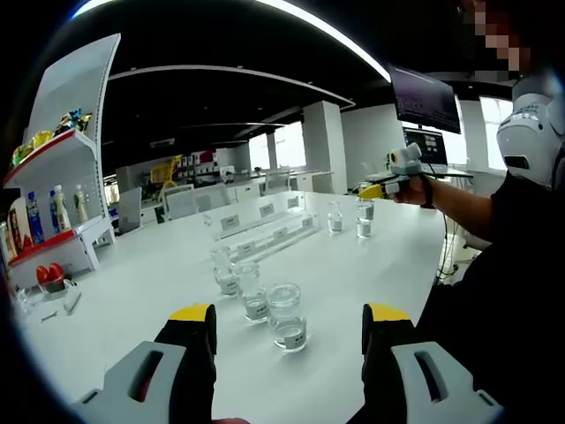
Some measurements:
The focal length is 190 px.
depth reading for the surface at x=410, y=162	0.358 metres.
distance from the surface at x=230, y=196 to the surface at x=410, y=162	2.479 metres.
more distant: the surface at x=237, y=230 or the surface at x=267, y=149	The surface at x=267, y=149.
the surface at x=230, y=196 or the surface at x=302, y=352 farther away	The surface at x=230, y=196.
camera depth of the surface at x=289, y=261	0.431 metres.
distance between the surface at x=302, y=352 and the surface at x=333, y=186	4.485 metres.
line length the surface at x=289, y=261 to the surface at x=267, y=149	5.533 metres.
